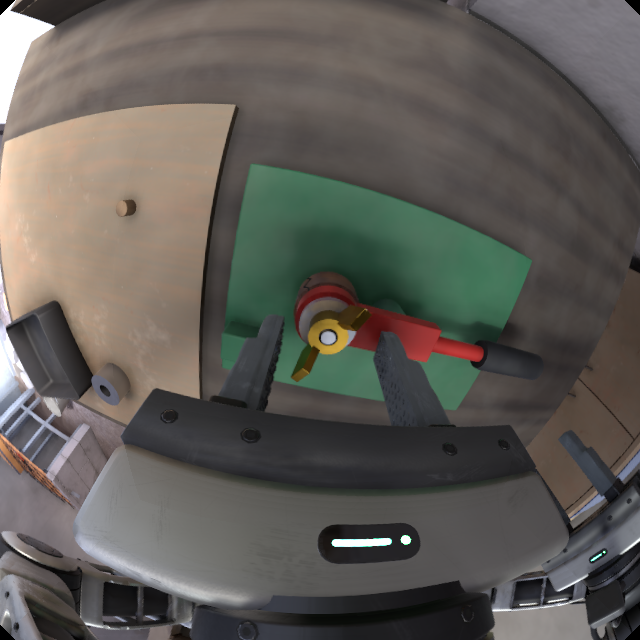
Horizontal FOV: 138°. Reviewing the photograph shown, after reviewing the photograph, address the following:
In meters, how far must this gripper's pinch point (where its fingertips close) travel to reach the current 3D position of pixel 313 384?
0.09

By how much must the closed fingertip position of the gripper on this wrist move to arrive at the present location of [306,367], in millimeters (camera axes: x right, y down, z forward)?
(-13, 14, -14)

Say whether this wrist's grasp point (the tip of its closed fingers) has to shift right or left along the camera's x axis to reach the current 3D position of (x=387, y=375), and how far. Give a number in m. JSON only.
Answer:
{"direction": "right", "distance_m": 0.027}

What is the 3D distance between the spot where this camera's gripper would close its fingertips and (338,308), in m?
0.02

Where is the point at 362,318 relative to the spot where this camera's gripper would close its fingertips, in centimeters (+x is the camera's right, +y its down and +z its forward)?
(1.4, -1.1, -2.6)

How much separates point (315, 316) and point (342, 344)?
22 mm

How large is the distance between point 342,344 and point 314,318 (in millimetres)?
21

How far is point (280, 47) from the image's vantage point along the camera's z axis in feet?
0.41

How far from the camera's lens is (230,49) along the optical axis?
12.4 cm

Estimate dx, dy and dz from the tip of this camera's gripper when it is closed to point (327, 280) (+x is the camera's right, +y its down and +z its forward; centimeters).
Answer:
(-0.1, -3.6, 1.4)

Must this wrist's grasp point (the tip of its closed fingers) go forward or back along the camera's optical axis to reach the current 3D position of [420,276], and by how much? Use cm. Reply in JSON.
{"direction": "forward", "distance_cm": 3.4}

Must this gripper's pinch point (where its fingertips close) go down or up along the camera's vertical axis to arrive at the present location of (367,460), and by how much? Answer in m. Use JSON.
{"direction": "down", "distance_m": 0.021}

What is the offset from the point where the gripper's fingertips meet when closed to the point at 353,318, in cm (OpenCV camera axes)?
(1.0, -1.1, -2.4)

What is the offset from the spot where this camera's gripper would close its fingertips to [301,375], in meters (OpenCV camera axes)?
(-0.016, 0.019, -0.012)

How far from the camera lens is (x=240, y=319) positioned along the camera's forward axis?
203mm

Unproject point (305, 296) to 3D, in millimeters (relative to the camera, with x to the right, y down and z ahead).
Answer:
(-9, -14, 161)

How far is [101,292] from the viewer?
0.20m

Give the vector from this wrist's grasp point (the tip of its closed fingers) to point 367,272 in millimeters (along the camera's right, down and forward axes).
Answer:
(28, -45, 34)

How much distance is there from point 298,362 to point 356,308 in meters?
0.04

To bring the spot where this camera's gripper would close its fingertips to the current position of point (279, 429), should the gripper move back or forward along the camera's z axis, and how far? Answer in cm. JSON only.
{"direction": "back", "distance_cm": 9.3}
